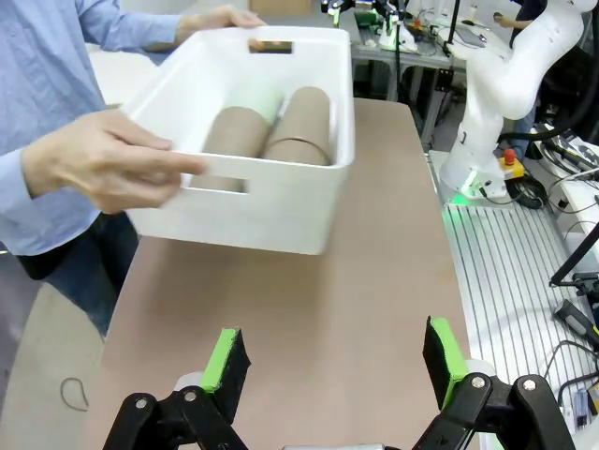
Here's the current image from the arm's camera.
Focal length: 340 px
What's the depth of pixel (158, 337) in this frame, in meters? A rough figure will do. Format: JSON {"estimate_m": 0.50}
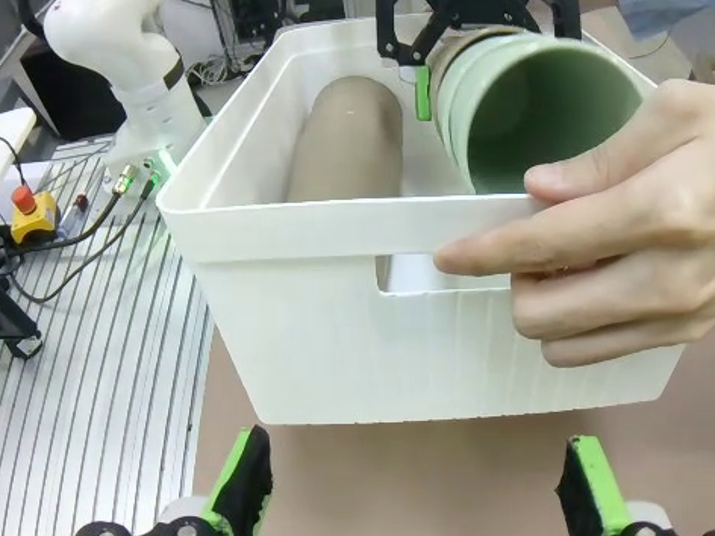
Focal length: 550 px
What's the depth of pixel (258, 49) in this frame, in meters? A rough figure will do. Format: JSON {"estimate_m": 2.35}
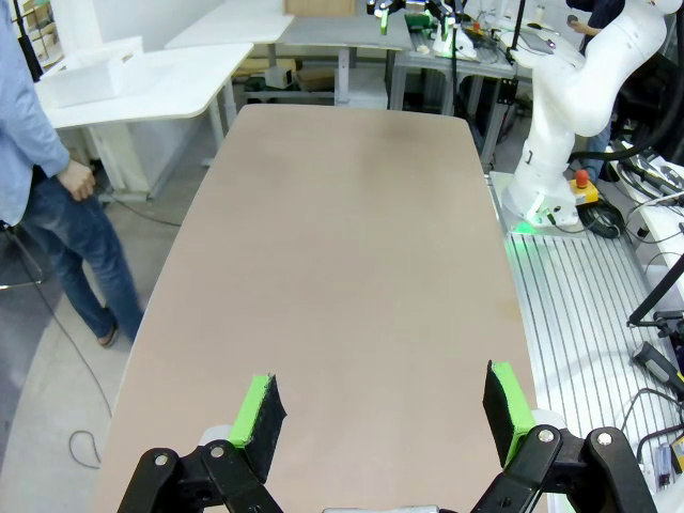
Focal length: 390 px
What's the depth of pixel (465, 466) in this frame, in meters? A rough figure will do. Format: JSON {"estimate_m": 0.46}
